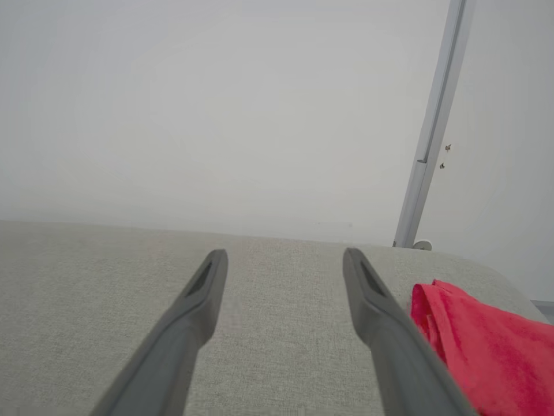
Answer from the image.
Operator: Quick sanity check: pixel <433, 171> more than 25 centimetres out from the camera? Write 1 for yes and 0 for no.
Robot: 1
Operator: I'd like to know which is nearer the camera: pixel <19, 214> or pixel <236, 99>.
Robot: Pixel <236, 99>
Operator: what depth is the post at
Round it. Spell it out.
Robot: Fifty-four centimetres
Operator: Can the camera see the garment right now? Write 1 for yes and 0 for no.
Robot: 1
